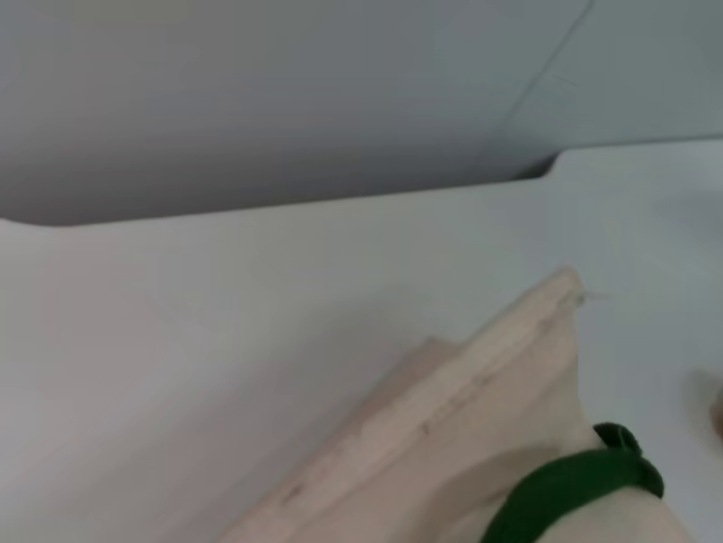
Question: How much is the distance from the point at (95, 286) to the point at (121, 472) (cm)?
Answer: About 11cm

Question: How much is the distance from the point at (273, 70) to the point at (110, 93) (cm)?
Answer: About 9cm

Question: How much is the distance from the point at (20, 456) to the point at (241, 18) (cm)?
Answer: About 23cm

Question: farther from camera: the point at (20, 456) or the point at (652, 277)?
Answer: The point at (652, 277)

Question: am i right that the point at (121, 472) is further from camera than the point at (273, 70)
Yes or no?
Answer: No

